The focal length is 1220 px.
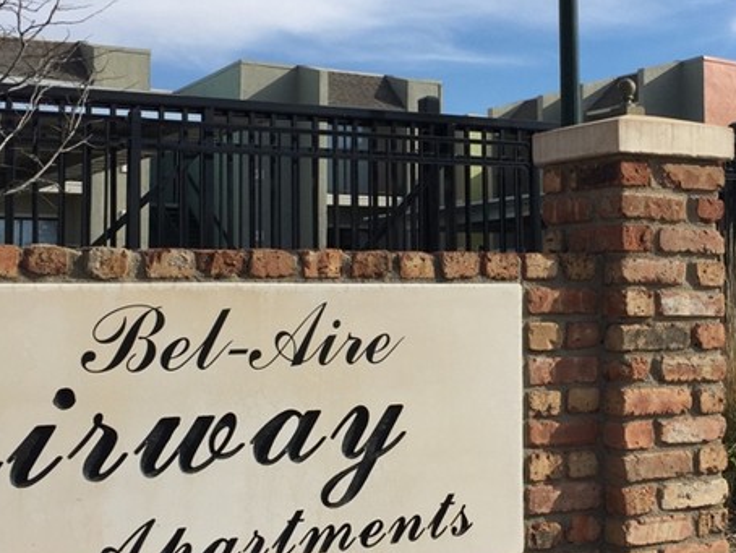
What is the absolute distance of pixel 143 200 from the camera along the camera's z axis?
291 inches

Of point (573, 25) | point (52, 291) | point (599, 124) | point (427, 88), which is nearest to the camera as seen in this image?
point (52, 291)

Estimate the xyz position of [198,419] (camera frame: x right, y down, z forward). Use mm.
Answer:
(-423, 358, 3168)

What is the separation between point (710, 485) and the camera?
12.2ft

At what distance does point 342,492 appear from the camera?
3.33 metres

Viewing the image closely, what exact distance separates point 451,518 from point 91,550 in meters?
0.98

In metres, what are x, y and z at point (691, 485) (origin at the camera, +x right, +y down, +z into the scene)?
(0.98, 0.64, 3.67)

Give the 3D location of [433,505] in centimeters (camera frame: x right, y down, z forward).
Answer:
(19, 64, 344)

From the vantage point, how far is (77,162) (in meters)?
8.14

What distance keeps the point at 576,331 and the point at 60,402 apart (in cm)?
148

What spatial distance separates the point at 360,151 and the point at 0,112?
2209mm

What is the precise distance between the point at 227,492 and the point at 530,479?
2.98 feet

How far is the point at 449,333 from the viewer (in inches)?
136

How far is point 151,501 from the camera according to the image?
122 inches

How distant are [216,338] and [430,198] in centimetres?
538

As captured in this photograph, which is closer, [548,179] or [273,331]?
[273,331]

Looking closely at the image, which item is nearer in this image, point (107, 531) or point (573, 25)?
point (107, 531)

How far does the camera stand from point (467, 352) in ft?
11.4

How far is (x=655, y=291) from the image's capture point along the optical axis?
3592 mm

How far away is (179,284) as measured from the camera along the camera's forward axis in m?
3.12

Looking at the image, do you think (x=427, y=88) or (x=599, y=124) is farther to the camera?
(x=427, y=88)

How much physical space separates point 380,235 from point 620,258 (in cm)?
642

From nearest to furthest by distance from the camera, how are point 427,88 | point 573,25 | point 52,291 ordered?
point 52,291, point 573,25, point 427,88
